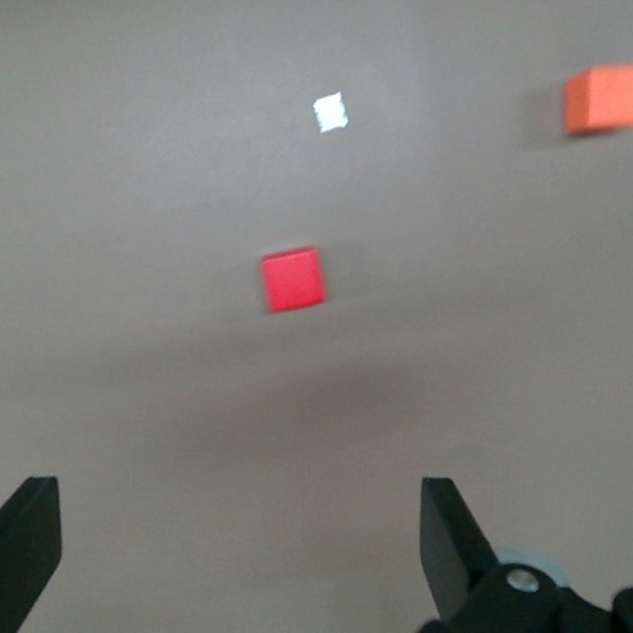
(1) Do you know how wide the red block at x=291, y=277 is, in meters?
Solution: About 0.053 m.
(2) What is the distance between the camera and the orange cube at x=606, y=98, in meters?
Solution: 0.534 m from the camera.
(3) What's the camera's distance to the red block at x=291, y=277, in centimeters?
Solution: About 54.5 cm.
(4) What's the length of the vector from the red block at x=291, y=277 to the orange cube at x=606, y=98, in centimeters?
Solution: Somewhere around 31.8 cm.
